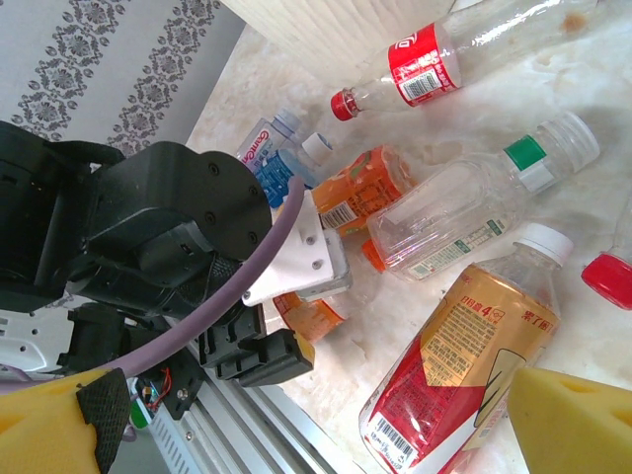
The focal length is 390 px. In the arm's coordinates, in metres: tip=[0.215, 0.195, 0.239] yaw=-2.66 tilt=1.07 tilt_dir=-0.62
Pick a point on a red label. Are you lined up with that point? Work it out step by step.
Red label: pixel (422, 79)
Where the gripper would land if lowered straight down: (537, 411)
Offset right in the picture ~ -0.021 m
Offset up in the picture ~ 0.271 m
Picture right, in the arm's axes = (cos(yaw), sin(yaw)) = (cos(-2.66), sin(-2.66)) = (-0.886, -0.463)
Picture up, in the arm's axes = (-sin(yaw), cos(yaw)) = (0.463, -0.886)
Move = offset right * picture right + offset up * picture up = -0.021 * (-0.886, -0.463) + 0.271 * (0.463, -0.886) = (0.144, -0.230) m
Goal = tip + move = (0.215, 0.195) + (0.144, -0.230) = (0.359, -0.035) m
Length of the move = sqrt(0.144**2 + (-0.230)**2) = 0.271 m
Lined up (within 0.02 m)? 0.271 >= 0.02, so no
